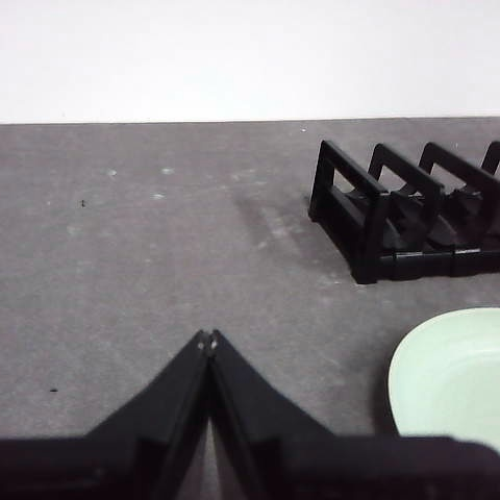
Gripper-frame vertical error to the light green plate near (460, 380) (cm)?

Down 10.3cm.

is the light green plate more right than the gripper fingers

Yes.

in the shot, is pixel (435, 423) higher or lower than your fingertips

Lower.

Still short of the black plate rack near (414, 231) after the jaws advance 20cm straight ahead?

Yes.

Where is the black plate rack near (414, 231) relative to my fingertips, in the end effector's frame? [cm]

Right 16.5cm, down 4.7cm and forward 24.6cm.

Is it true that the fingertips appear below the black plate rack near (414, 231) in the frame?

Yes.

